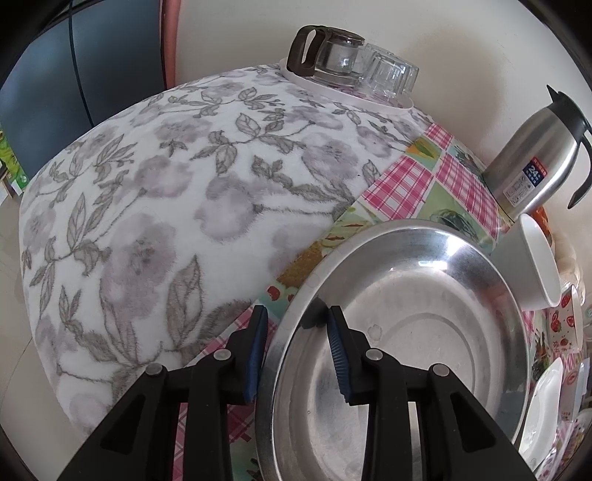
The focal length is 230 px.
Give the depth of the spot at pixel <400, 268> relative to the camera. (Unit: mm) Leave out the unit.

147

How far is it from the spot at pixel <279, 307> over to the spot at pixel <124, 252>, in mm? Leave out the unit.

117

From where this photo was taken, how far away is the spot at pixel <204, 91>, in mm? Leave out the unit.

251

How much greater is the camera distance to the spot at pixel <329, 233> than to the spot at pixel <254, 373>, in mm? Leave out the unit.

90

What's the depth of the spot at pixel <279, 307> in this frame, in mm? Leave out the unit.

133

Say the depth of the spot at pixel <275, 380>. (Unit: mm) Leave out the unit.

82

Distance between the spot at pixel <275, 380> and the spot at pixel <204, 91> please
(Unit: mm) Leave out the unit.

358

